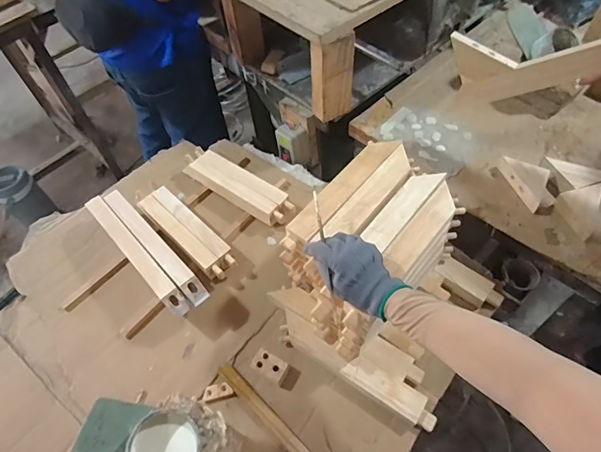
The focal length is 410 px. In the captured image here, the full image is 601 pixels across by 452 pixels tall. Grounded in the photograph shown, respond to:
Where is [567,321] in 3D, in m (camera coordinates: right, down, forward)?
(0.509, 0.183, 0.779)

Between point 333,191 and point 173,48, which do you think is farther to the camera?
point 173,48

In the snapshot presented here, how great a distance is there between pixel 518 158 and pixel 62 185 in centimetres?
200.0

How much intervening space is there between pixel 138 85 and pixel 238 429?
0.931m

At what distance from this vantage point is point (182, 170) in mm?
961

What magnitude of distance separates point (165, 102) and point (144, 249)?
638 mm

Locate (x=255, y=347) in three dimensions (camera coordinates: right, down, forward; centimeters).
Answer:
(-7.9, 21.3, 71.5)

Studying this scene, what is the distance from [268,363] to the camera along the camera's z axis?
671mm

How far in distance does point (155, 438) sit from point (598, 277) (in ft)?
2.260

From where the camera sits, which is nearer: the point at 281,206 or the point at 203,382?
the point at 203,382

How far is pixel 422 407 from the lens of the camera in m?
0.626

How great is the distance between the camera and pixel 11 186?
5.433 feet

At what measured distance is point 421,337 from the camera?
1.533 ft

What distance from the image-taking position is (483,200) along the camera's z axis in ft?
2.423

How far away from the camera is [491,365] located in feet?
1.345

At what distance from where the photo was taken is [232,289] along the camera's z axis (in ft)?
2.553

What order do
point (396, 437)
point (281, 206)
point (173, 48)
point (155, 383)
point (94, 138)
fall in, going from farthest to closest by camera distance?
point (94, 138) → point (173, 48) → point (281, 206) → point (155, 383) → point (396, 437)

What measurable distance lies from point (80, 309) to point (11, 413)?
19.3 cm

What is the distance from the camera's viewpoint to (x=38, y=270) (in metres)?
0.839

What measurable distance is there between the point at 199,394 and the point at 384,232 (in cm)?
40.0

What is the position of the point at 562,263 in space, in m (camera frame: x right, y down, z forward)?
(0.431, 0.061, 0.672)

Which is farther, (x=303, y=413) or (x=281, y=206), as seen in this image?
(x=281, y=206)

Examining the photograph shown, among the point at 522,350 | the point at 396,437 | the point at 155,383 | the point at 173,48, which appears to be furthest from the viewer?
the point at 173,48
